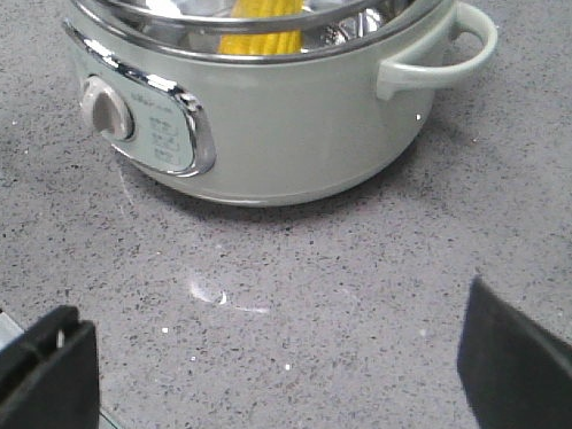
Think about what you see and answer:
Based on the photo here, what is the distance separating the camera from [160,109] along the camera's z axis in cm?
29.3

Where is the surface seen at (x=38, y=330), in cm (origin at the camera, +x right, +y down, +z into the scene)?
(-4.3, 2.0, 9.9)

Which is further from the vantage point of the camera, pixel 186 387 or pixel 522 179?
pixel 522 179

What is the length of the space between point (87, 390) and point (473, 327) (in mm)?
76

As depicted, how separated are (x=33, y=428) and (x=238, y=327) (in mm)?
243

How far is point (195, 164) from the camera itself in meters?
0.316

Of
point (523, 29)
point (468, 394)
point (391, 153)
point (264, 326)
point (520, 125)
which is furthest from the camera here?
point (523, 29)

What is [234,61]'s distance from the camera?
0.874ft

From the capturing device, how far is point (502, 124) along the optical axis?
1.416 ft

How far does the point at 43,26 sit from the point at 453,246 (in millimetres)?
400

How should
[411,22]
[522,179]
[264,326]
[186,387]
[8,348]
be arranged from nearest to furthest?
[8,348], [411,22], [186,387], [264,326], [522,179]

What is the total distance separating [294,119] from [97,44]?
114 mm

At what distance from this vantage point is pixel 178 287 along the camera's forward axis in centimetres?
34.5

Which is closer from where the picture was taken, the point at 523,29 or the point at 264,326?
the point at 264,326

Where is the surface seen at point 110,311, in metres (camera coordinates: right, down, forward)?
(-0.104, 0.057, 0.335)

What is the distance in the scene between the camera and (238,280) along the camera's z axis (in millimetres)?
349

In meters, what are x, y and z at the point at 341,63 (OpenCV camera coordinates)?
(0.027, -0.074, 0.276)

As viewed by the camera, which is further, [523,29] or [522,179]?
[523,29]

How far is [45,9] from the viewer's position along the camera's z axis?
0.516 m

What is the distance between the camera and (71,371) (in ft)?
0.340

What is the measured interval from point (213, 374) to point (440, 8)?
0.759 feet

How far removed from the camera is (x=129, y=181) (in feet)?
1.294

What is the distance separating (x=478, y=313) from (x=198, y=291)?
25.3 centimetres
